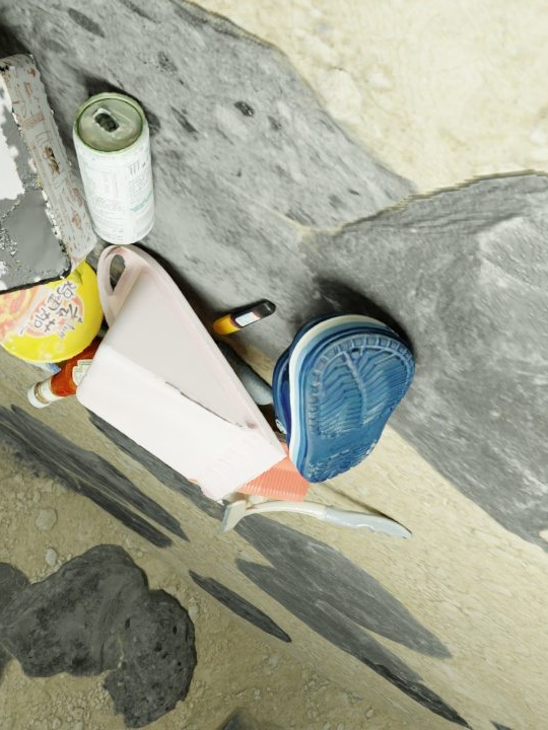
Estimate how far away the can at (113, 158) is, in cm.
76.4
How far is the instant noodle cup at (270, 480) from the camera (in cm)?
112.8
